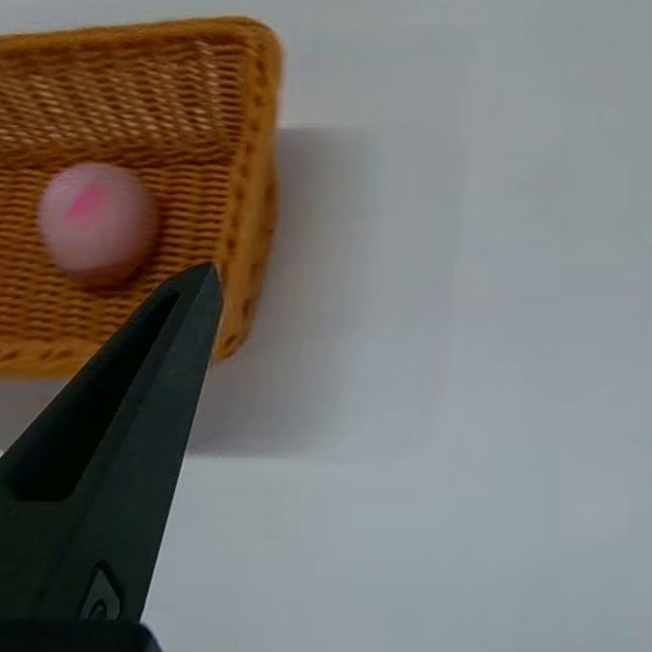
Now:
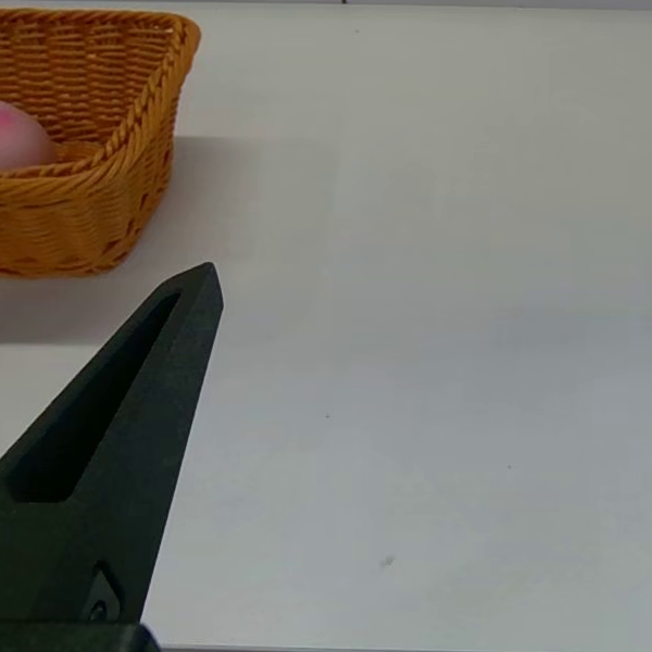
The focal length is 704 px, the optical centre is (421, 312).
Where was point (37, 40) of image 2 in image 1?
[106, 67]
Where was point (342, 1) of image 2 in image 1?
out of view
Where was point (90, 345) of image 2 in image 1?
[242, 455]
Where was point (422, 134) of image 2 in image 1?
[555, 99]
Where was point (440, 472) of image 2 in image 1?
[603, 630]
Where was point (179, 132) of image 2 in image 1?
[276, 122]
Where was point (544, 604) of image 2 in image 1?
out of view
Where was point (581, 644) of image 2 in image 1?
out of view
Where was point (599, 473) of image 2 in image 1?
out of view
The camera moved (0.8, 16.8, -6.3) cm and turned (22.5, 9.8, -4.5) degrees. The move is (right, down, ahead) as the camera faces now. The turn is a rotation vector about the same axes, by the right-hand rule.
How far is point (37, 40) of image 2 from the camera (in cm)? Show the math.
Same point in image 1: (106, 67)
Lens distortion: small
Corrected for the turn = (106, 67) rotated by (-22.5, -9.8, 4.5) degrees = (-15, 315)
Parallax in y = 315 - 40 = 275 px
Pixels from centre = 315 - 312 = 3 px
Depth = (focal length * move down - pixels from centre * move ahead) / parallax = (704 * 16.8 - 3 * (-6.3)) / 275 = (11827.2 - (-18.9)) / 275 = 11846.1 / 275 = 43.1 cm
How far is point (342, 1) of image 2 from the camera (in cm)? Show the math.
Same point in image 1: out of view, so can't triangulate
Depth by eye ≈ 66.5 cm
